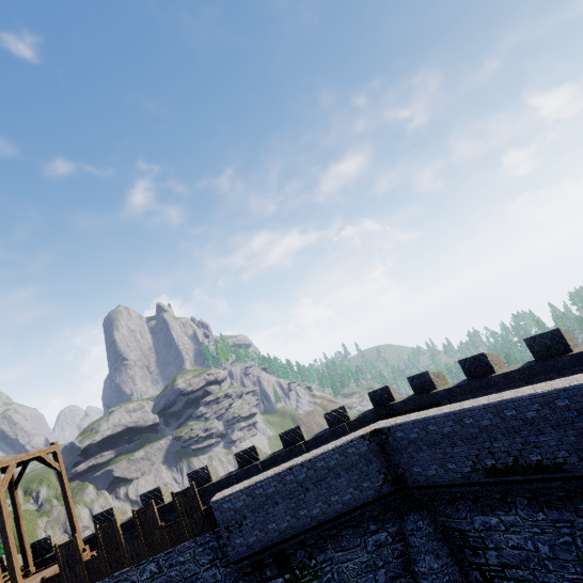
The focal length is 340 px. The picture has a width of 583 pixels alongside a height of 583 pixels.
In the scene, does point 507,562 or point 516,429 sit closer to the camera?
point 516,429

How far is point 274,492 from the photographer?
49.4 ft

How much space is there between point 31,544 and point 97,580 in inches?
296

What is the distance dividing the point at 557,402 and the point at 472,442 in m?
3.26

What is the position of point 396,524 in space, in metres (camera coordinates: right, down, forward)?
(4.60, 10.29, 14.86)

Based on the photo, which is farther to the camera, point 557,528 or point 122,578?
point 122,578

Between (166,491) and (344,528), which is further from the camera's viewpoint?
(166,491)

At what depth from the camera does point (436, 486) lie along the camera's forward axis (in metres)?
13.7

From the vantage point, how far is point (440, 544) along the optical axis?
45.2 feet

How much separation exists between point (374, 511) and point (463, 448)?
512 centimetres

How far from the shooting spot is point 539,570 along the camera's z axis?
38.9ft

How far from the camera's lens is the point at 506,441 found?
458 inches

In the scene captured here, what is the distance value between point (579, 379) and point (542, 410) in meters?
1.39

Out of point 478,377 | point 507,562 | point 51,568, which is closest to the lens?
point 507,562

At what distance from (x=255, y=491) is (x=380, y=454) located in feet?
19.2

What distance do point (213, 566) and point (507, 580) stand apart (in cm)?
1191

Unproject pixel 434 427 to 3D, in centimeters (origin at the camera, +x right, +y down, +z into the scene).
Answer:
(557, 539, 1339)

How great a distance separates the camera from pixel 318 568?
14.7 m

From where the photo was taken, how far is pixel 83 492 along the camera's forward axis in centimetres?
7579

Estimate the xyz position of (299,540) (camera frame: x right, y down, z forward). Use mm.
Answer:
(331, 10887, 14611)

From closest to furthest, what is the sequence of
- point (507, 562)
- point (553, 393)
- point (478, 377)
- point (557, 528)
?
1. point (553, 393)
2. point (557, 528)
3. point (507, 562)
4. point (478, 377)

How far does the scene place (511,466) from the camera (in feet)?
38.1

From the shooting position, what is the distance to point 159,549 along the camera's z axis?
600 inches
